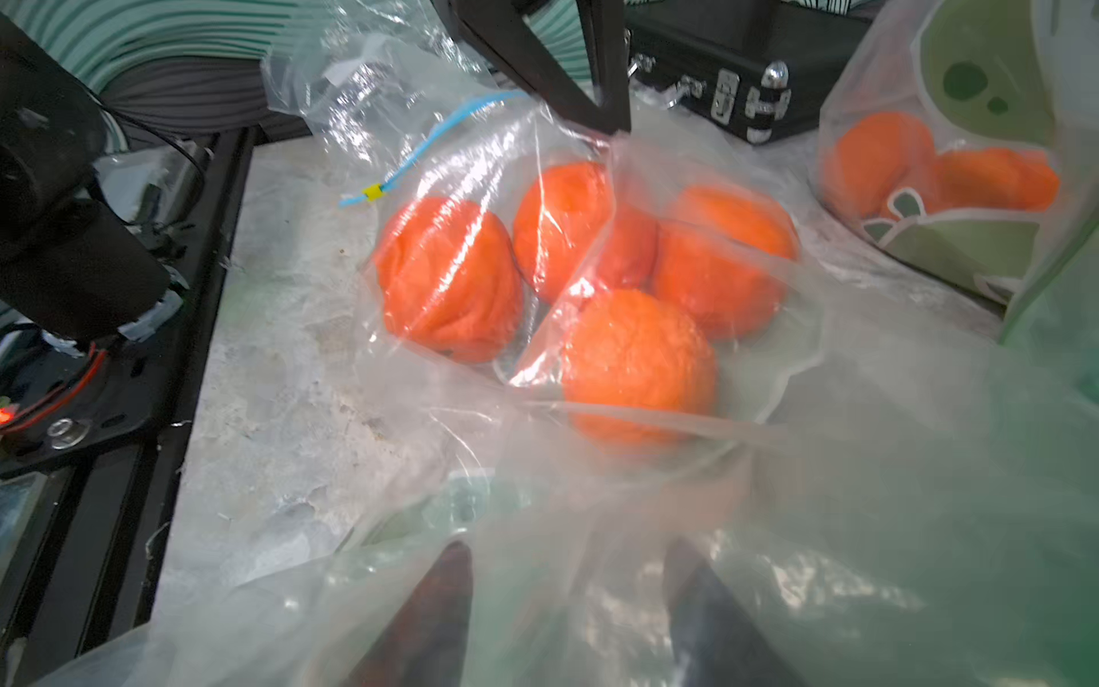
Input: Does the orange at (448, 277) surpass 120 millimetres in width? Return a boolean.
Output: false
